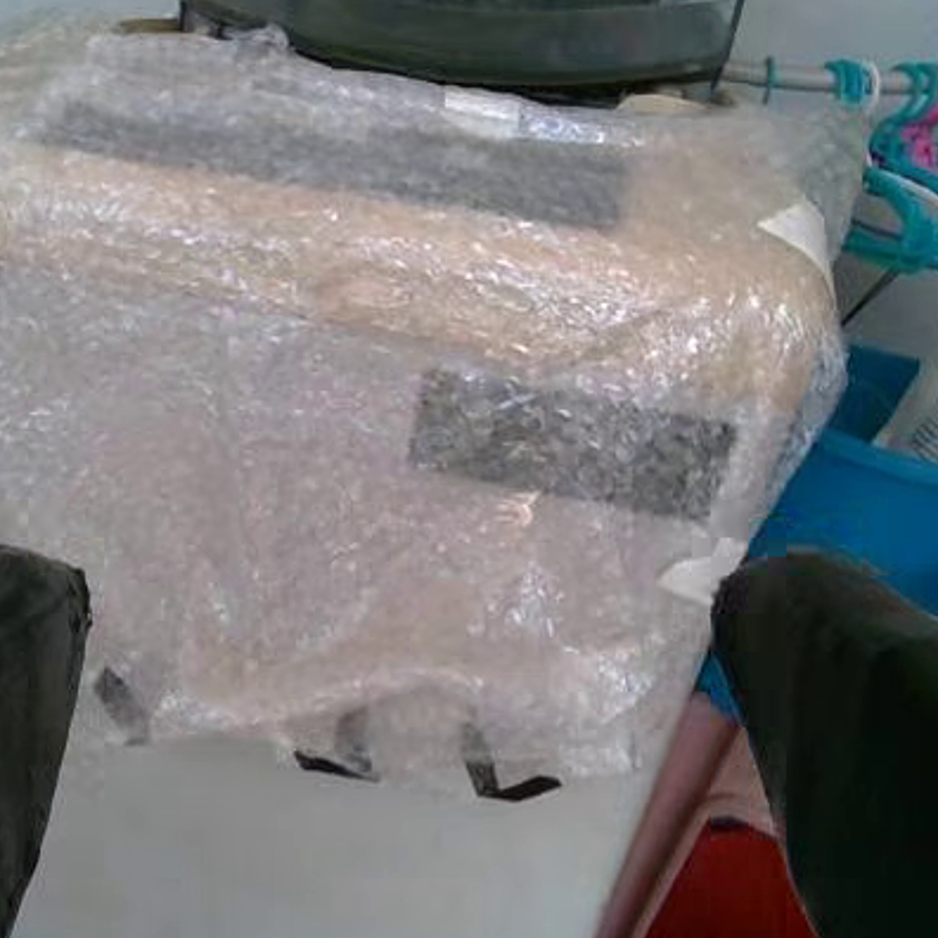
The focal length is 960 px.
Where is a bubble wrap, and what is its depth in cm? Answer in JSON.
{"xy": [375, 377], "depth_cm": 43.4}
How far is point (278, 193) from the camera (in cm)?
43.4
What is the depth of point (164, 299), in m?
0.44
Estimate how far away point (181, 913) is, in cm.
67.1
